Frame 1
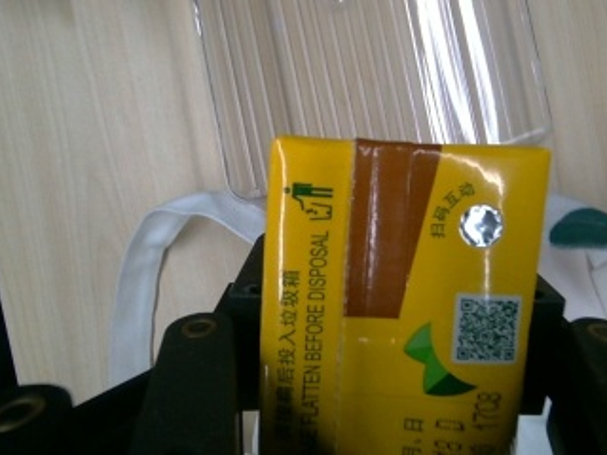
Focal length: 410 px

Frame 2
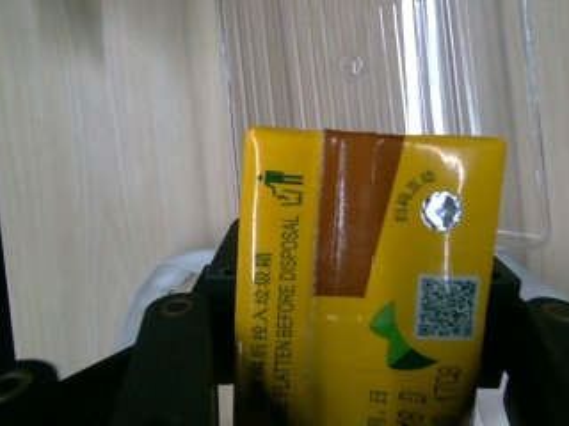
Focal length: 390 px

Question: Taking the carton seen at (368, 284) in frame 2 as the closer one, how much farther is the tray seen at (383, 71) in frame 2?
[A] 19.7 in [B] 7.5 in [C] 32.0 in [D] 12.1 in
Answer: [B] 7.5 in

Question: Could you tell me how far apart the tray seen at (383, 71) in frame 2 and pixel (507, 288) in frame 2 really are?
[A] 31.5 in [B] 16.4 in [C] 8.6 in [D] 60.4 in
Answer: [C] 8.6 in

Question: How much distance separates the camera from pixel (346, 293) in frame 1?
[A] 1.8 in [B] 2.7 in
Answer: [B] 2.7 in

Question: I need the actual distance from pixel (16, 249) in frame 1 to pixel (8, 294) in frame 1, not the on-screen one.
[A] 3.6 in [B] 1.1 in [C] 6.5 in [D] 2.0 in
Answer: [B] 1.1 in

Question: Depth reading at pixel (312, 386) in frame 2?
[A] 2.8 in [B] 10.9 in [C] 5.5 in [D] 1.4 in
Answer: [A] 2.8 in

